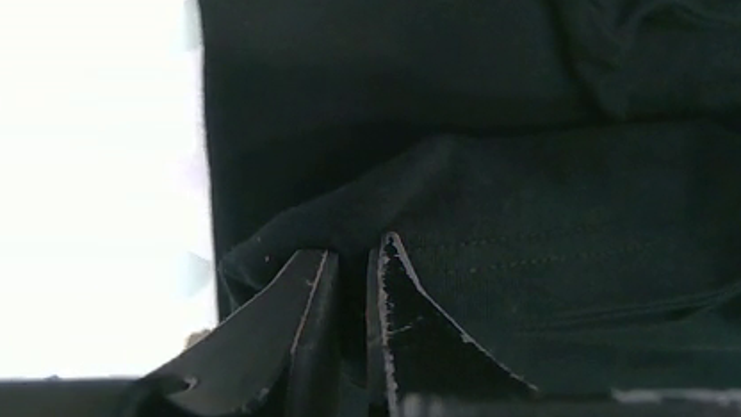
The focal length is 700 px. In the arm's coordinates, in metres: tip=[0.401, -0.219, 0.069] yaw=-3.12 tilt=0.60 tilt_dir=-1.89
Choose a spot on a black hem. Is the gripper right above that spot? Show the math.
Black hem: pixel (561, 228)
Going straight down, the gripper lands at: (325, 168)
Gap right in the image ≈ 0.059 m
Gap up in the image ≈ -0.011 m
Image right, in the arm's axes = (cos(yaw), sin(yaw)) = (cos(-3.12), sin(-3.12)) = (-1.000, -0.022)
Image up, in the arm's axes = (-sin(yaw), cos(yaw)) = (0.022, -1.000)
Move = gap right × image right + gap up × image up = 0.059 × (-1.000, -0.022) + (-0.011) × (0.022, -1.000) = (-0.059, 0.010) m
New position = tip + move = (0.401, -0.219) + (-0.059, 0.010) = (0.342, -0.209) m
Distance to move = √((-0.059)² + 0.010²) = 0.060 m
Lined up (within 0.02 m)? 0.060 ≥ 0.02, so no
